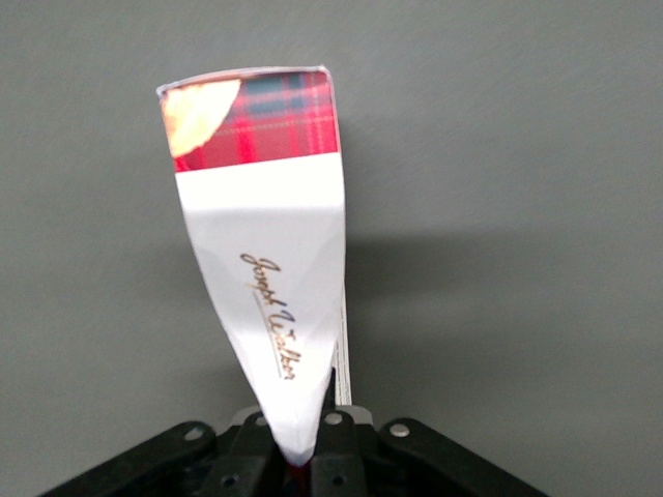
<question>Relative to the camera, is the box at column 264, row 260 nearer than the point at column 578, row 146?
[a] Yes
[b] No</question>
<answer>a</answer>
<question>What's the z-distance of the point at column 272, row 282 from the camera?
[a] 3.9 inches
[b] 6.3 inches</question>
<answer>a</answer>
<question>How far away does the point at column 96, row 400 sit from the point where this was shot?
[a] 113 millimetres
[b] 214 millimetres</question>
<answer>b</answer>
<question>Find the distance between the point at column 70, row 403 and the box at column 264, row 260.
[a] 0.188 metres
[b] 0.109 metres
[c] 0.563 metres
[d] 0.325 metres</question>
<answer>a</answer>
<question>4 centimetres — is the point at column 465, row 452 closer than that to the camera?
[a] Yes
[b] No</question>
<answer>b</answer>
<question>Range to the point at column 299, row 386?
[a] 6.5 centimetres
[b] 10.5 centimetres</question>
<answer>b</answer>
